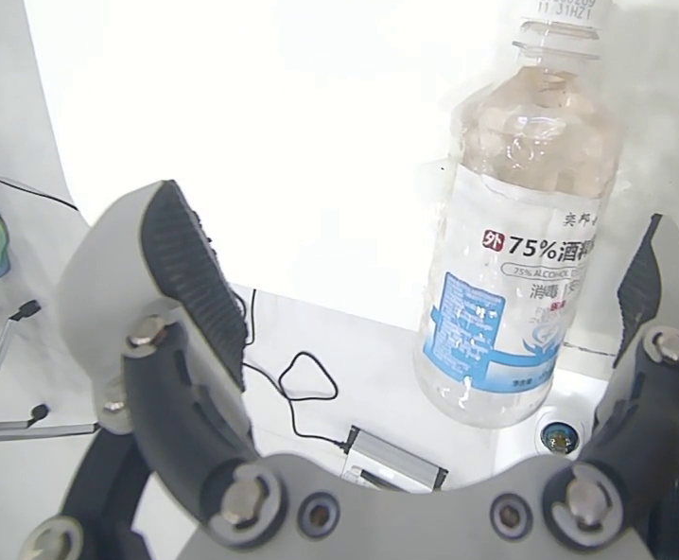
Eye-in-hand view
What's the camera depth reading for pixel column 307, row 16? -> Close to 20.5 cm.
the depth at pixel column 449, row 271? -> Estimated at 17.6 cm.
Where along the depth axis is pixel column 293, row 397, counting from the camera? -> The depth is 135.3 cm.
What's the range from the camera to pixel column 156, row 31? -> 24.9 cm from the camera.
How far is pixel column 140, row 27 away from pixel column 39, row 360? -> approx 208.7 cm
Which is farther away in this picture, pixel column 140, row 27 or pixel column 468, row 294? -> Pixel column 140, row 27 is further.
For this image, determine the depth of pixel column 39, row 360. -> Close to 200.1 cm.
How far is it from pixel column 449, row 271 over to pixel column 468, row 294? -> My estimate is 1.2 cm.
